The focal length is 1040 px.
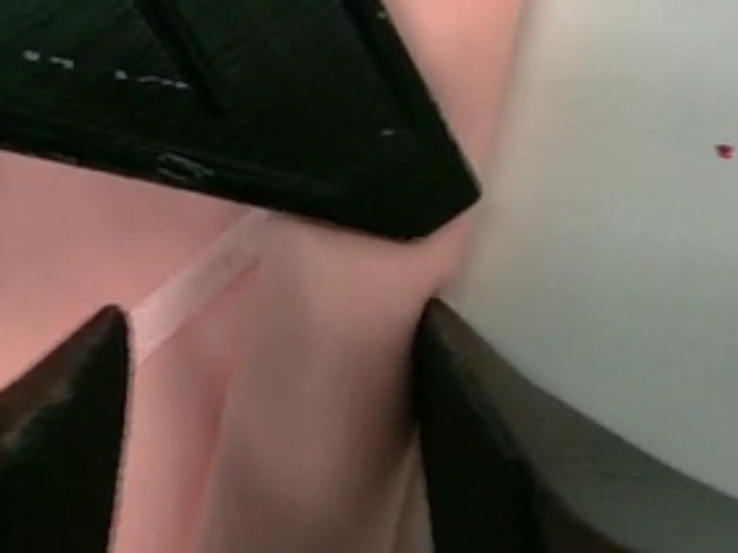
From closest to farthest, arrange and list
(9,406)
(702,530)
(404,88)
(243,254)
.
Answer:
(702,530), (9,406), (404,88), (243,254)

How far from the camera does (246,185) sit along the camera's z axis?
0.123 m

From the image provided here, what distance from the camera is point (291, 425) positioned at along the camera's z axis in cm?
15.3

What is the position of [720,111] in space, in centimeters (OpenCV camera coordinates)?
(4.6, -2.2, 13.9)

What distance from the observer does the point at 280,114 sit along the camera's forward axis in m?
0.120

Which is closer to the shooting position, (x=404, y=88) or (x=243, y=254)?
(x=404, y=88)

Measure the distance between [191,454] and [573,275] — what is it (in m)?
0.072

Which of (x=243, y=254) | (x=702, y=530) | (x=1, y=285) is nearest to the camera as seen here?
(x=702, y=530)

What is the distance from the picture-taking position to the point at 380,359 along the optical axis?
0.152 metres

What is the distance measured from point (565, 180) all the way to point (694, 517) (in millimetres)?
73

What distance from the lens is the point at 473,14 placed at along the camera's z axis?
15.0 centimetres

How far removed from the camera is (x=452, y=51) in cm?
15.0

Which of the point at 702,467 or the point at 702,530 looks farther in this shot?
the point at 702,467

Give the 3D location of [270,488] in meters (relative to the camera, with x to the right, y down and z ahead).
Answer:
(-0.015, 0.031, 0.156)

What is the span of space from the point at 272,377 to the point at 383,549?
31 mm

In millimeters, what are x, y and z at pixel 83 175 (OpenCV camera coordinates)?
(-54, -19, 191)

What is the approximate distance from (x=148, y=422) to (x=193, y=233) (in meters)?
0.034

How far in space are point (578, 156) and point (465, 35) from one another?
24mm

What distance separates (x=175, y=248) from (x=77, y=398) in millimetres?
73

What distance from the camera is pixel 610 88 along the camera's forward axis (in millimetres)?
145

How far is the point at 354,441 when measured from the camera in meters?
0.153

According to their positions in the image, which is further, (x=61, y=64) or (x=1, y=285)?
(x=1, y=285)

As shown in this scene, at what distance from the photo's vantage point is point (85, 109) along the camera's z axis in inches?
4.32
